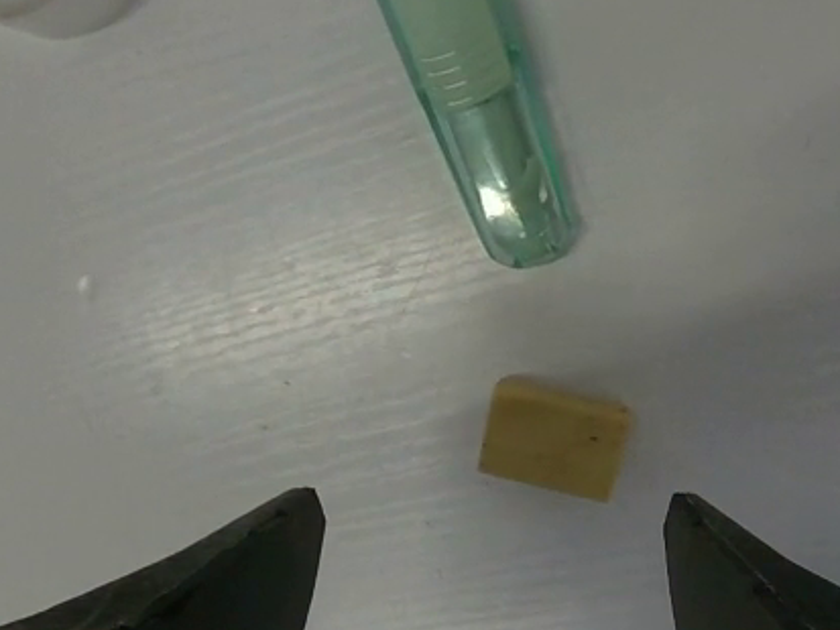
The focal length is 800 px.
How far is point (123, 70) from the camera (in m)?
0.193
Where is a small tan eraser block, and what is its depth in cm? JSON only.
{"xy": [554, 437], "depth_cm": 18.6}
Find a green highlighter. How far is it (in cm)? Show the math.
Location: (466, 92)
Endpoints: (424, 106), (532, 63)
Span in pixels = sqrt((532 - 424)**2 + (106 - 63)**2) = 116 px
Physical span ~ 2.5 cm
Depth = focal length * physical span / span in pixels = 800 * 2.5 / 116 = 17.2 cm
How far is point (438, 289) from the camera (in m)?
0.193
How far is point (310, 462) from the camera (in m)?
0.207
